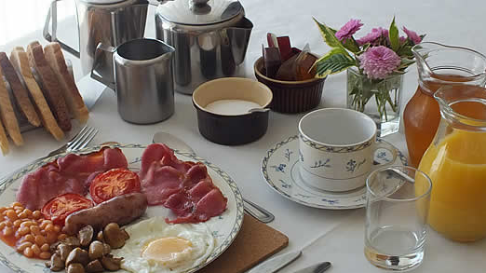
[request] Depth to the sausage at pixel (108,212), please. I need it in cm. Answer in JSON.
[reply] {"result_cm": 96.1}
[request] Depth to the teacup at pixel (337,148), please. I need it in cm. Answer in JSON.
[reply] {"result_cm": 99.5}
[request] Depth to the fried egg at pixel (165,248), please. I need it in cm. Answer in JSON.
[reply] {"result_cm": 93.4}
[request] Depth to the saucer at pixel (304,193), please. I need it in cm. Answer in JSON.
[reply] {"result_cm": 103.1}
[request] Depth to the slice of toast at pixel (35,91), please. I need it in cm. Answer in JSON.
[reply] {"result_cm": 114.4}
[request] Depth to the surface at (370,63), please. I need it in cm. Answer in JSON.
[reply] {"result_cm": 106.1}
